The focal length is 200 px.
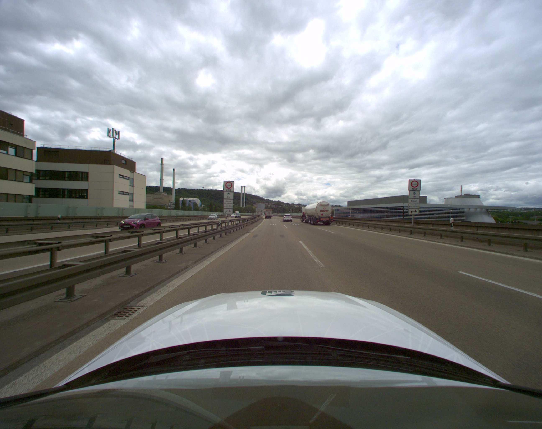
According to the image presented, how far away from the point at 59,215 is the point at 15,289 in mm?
20212

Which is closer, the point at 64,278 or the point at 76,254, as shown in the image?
the point at 64,278

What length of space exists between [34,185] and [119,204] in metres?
14.1

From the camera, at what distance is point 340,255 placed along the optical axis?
760 centimetres

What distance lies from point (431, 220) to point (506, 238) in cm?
617

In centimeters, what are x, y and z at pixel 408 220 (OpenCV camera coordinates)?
(1066, 57, 1623)

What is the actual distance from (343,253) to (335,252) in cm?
36

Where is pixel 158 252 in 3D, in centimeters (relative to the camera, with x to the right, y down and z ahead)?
(-310, 103, 541)

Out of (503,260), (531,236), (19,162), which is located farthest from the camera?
(19,162)

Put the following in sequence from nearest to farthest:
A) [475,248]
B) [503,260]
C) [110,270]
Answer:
[110,270], [503,260], [475,248]

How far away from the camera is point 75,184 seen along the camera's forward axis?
155 ft

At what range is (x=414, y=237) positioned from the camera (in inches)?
515

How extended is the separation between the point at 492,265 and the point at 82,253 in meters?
13.0

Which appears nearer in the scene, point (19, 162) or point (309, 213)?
point (309, 213)

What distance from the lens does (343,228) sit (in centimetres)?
2168

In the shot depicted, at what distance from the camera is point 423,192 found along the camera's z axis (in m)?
15.0

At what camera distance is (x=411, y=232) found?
1469 centimetres

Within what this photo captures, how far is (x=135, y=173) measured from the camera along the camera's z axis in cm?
5717

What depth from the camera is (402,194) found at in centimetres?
1554

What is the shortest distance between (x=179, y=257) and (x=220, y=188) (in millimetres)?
9952

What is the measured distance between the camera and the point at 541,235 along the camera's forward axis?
8.23 metres

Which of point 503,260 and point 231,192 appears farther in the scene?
point 231,192

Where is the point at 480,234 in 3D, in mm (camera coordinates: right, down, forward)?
(9558, 979, 9420)
